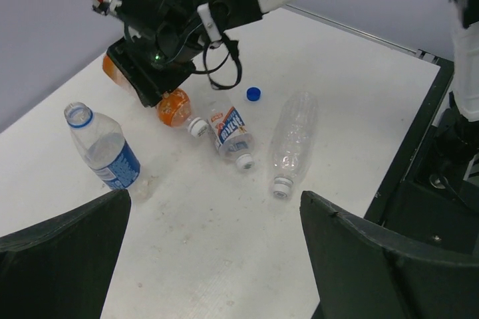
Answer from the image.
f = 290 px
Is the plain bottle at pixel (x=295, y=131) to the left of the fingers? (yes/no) no
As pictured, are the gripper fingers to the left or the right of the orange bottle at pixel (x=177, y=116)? right
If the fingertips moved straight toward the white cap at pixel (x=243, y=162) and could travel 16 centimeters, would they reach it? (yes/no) no
